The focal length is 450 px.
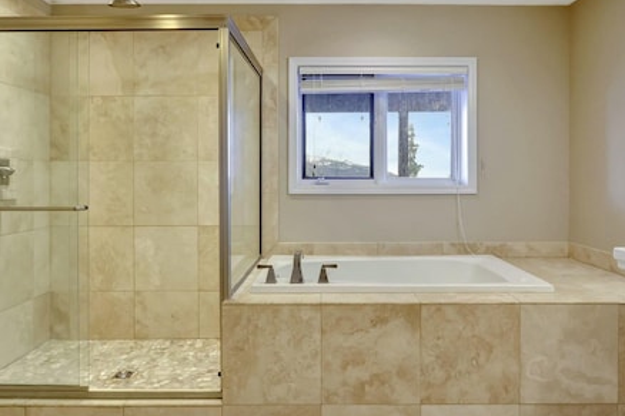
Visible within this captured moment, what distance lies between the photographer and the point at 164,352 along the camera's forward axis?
2.81 metres

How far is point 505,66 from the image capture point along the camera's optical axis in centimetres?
292

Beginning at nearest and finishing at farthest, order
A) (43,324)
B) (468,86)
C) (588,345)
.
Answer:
(588,345)
(43,324)
(468,86)

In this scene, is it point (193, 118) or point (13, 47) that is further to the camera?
point (193, 118)

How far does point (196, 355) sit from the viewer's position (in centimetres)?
275

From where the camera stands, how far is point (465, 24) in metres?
2.89

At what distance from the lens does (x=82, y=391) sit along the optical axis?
7.05 ft

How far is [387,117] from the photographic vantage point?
10.1 ft

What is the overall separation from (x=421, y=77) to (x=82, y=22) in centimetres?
200

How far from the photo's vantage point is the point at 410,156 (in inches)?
122

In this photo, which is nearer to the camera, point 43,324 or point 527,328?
point 527,328

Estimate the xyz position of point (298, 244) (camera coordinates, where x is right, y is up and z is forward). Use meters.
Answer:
(-0.08, -0.23, 3.04)

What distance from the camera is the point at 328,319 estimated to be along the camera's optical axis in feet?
6.60

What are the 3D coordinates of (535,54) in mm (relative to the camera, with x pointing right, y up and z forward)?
(1495, 1027, 2906)

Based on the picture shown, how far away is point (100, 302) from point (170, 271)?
50 centimetres

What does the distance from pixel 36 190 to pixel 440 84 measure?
2406mm

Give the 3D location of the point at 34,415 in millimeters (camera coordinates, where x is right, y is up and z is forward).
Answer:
(-1198, -893, 2091)

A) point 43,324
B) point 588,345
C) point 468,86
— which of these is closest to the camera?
point 588,345

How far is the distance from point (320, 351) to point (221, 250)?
63cm

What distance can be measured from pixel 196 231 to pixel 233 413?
128 centimetres

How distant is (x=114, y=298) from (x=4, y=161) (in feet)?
3.84

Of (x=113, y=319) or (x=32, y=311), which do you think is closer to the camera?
(x=32, y=311)

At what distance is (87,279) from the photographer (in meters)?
2.99
